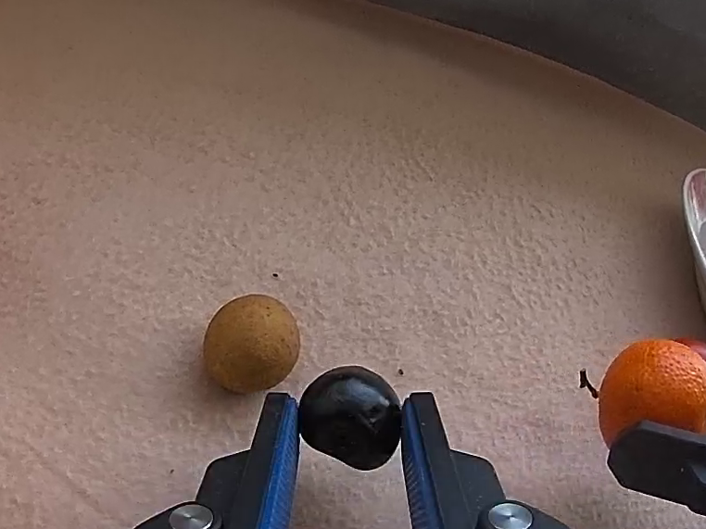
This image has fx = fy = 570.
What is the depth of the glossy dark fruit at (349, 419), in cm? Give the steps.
Real span ≈ 2.0 cm
Edge pixels: (332, 457), (373, 372)
Apparent span = √((373 − 332)² + (457 − 372)²) = 94 px
Distance = focal length × real span / apparent span = 570 × 2.0 / 94 = 12.1 cm
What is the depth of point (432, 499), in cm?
8.5
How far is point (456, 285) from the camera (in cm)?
19.7
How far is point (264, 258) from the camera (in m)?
0.177
